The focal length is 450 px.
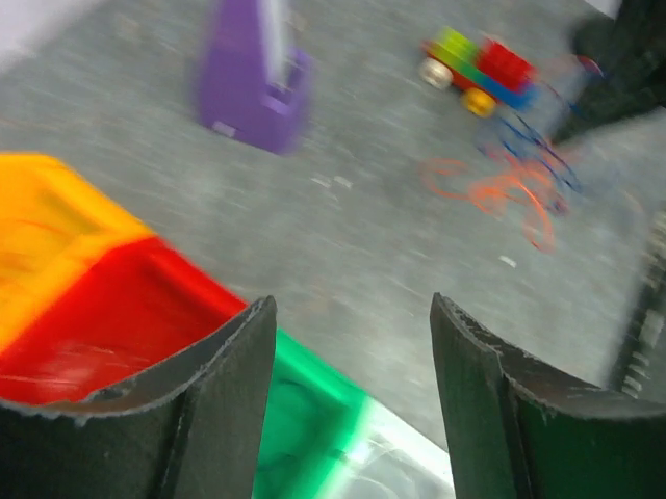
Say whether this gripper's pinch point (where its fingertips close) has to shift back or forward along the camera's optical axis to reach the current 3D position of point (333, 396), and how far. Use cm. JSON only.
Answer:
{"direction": "forward", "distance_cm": 22.5}

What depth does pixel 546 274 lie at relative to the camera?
1.626 ft

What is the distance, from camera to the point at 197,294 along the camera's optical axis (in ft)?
1.264

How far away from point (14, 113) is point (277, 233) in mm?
283

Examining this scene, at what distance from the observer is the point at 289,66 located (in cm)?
43.6

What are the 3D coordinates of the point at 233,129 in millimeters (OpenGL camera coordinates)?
(-103, 126, -474)

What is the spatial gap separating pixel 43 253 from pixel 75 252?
0.310ft

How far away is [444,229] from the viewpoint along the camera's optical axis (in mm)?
493

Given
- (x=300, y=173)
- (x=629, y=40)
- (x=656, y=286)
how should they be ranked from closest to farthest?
(x=629, y=40), (x=300, y=173), (x=656, y=286)

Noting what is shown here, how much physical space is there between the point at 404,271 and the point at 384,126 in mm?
177

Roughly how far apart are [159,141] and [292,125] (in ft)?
0.453

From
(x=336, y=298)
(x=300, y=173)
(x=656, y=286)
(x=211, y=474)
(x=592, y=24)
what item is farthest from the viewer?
(x=592, y=24)

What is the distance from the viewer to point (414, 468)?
390 mm

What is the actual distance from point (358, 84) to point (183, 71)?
0.198 m

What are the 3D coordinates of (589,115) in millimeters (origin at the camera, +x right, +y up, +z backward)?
(186, 97, -313)

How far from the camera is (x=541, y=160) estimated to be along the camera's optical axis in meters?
0.547

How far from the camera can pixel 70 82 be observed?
476 millimetres

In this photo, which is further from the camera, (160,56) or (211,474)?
(160,56)

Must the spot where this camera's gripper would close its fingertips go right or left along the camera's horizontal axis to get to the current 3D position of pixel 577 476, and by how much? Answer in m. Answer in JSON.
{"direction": "right", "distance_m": 0.024}

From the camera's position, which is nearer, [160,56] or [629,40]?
[629,40]

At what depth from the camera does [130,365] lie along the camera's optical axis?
0.397 meters

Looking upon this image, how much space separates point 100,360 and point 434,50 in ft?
1.593

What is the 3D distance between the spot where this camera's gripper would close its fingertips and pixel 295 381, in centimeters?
26.9

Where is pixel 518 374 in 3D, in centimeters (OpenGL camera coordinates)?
(3.5, -2.4, -8.2)

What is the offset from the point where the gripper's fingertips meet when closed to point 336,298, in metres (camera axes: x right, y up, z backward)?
(-0.002, -0.029, -0.298)

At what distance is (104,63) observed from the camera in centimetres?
48.9
